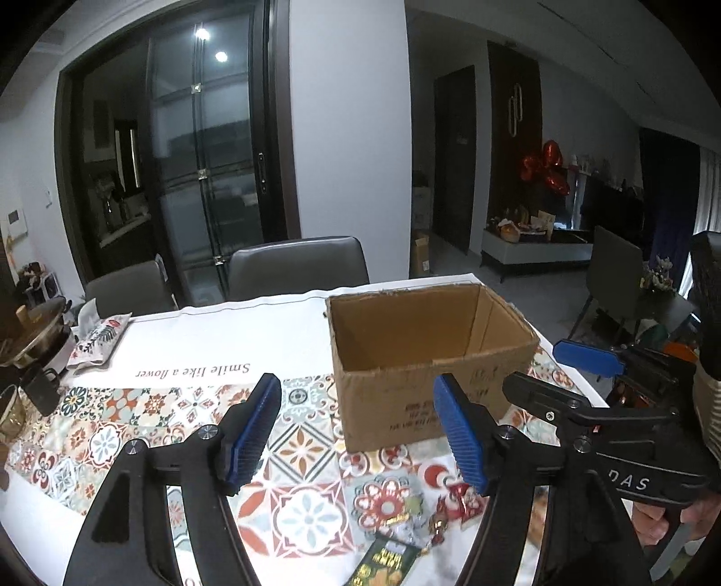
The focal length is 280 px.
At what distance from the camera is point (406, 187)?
4.441ft

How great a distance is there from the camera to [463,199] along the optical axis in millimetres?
2729

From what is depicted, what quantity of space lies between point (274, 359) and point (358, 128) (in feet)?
3.861

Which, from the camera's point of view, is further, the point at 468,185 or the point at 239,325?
the point at 468,185

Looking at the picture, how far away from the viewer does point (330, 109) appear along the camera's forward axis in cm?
107.1

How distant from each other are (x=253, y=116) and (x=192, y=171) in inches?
17.29

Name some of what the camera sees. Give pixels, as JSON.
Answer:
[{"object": "printed pouch", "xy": [99, 342]}, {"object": "metal pot", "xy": [40, 333]}, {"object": "dark green packet", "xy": [383, 563]}, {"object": "black mug", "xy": [43, 387]}]

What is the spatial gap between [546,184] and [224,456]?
9.605 ft

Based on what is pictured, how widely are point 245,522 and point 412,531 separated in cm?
19.2

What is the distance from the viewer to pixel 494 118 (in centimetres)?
180.8

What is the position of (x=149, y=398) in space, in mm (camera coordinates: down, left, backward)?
(169, 382, -384)

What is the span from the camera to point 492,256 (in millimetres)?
2332

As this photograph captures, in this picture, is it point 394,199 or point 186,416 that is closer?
point 186,416

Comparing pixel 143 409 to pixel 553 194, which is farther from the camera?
pixel 553 194

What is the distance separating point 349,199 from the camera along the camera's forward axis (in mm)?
1332

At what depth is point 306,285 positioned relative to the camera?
0.723m

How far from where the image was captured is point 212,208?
51.06 inches

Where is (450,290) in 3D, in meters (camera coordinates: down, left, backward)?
(-0.024, -0.134, -0.380)
